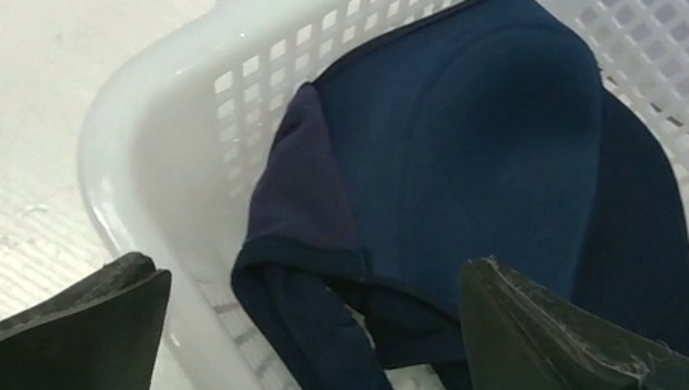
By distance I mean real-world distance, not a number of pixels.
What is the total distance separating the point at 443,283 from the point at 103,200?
119 millimetres

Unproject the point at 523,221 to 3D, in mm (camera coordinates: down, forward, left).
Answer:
(10, 251, -67)

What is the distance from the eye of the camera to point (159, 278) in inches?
5.81

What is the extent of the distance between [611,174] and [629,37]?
0.07 m

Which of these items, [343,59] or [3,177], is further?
[3,177]

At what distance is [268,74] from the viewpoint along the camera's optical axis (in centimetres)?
20.8

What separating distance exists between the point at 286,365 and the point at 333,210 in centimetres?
5.2

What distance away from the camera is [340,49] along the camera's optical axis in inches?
8.95

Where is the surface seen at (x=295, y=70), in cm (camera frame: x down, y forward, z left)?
(-4.1, 21.8, 1.7)

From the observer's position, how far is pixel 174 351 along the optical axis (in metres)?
0.16

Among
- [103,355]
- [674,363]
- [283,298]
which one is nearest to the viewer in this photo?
[674,363]

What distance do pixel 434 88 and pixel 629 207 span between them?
101mm

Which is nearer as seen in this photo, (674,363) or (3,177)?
(674,363)

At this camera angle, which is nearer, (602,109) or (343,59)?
(343,59)

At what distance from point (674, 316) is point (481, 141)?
99 mm

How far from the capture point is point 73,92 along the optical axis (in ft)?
0.90

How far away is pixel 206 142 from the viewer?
20.5 centimetres

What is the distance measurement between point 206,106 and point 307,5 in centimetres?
4.3

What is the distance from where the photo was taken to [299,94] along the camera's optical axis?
223mm

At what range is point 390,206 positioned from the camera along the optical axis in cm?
22.3

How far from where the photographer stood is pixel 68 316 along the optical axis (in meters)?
0.10

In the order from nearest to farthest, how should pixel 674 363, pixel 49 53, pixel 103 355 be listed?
pixel 674 363
pixel 103 355
pixel 49 53

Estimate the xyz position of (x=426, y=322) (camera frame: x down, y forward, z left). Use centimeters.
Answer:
(4.5, 23.1, -2.9)
